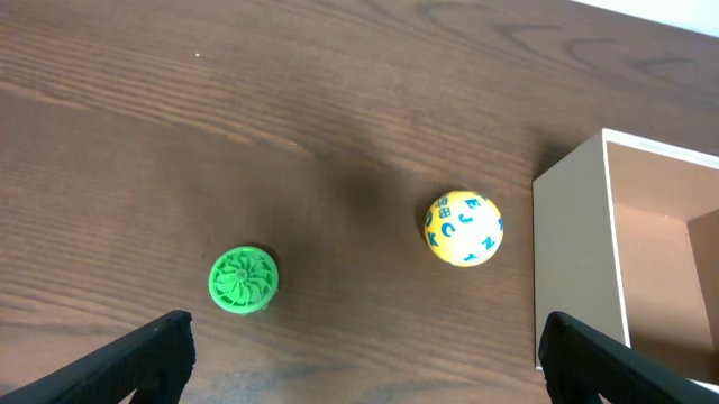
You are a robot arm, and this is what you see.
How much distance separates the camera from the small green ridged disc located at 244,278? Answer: 0.279 m
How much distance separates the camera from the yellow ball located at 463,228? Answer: 0.287 m
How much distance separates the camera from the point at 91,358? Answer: 0.067 m
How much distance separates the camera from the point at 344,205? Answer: 0.345 m
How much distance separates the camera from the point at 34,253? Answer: 0.285 m
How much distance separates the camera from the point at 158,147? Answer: 0.338 m
